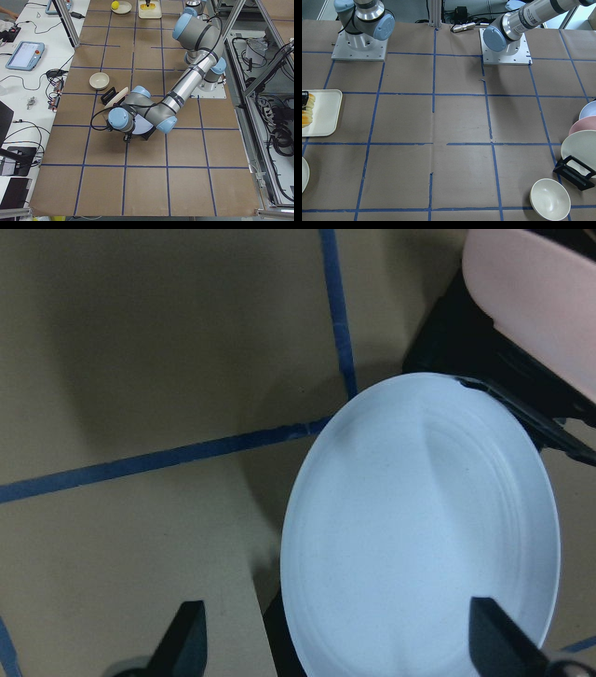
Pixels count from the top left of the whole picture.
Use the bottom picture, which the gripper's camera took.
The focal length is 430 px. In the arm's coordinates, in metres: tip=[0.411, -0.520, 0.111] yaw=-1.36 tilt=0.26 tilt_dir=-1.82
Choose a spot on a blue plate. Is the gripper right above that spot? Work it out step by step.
Blue plate: at (420, 538)
Spot straight below the gripper: (278, 508)
Offset right in the image: about 0.087 m
Offset up in the image: about -0.021 m
Image right, in the arm's axes = (cos(yaw), sin(yaw)) = (cos(-1.36), sin(-1.36)) = (0.209, -0.978)
Image up, in the arm's axes = (-sin(yaw), cos(yaw)) = (0.978, 0.209)
Move = offset right * image right + offset up * image up = 0.087 * (0.209, -0.978) + (-0.021) * (0.978, 0.209) = (-0.002, -0.089) m
Target = tip + move = (0.411, -0.520) + (-0.002, -0.089) = (0.409, -0.609) m
Length of the move = sqrt((-0.002)^2 + (-0.089)^2) = 0.089 m
Lined up (within 0.02 m)? 0.089 >= 0.02, so no
